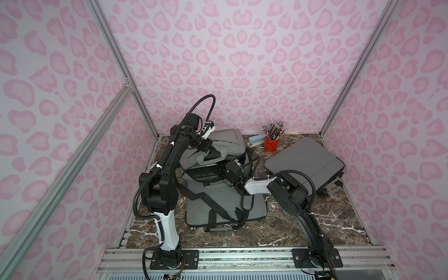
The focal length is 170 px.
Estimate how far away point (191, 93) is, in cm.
103.7
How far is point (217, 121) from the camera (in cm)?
118.8
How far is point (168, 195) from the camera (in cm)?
50.5
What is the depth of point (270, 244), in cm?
79.0
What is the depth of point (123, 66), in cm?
87.1
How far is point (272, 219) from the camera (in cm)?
85.9
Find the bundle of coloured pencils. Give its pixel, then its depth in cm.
(276, 131), 104.5 cm
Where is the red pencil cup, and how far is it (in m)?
(270, 145), 1.074 m
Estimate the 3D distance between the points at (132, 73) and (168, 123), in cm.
36.6
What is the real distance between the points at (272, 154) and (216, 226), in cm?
55.5
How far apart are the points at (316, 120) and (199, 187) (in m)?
0.892
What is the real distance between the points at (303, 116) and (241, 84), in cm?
48.0
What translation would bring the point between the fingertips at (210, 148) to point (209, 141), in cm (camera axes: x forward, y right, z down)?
-10.6, 0.6, -3.0
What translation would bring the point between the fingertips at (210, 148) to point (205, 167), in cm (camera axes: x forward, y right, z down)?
7.3, -3.6, 10.7
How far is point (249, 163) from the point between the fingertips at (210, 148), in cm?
22.3
